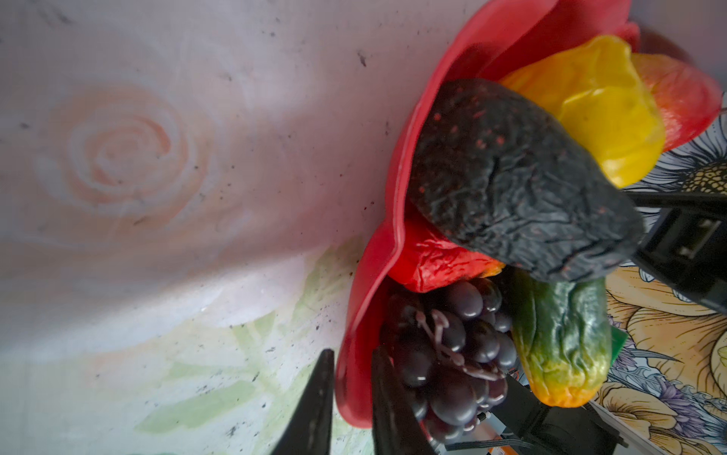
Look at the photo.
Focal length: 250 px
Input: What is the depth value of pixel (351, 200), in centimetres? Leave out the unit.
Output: 12.6
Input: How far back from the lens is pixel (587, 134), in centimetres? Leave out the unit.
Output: 7.7
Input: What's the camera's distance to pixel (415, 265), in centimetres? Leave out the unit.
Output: 10.6
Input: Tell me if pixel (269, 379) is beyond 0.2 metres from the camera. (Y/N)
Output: N.
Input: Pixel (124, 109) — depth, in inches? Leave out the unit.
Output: 2.7
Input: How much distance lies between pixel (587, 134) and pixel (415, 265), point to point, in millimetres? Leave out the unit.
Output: 68
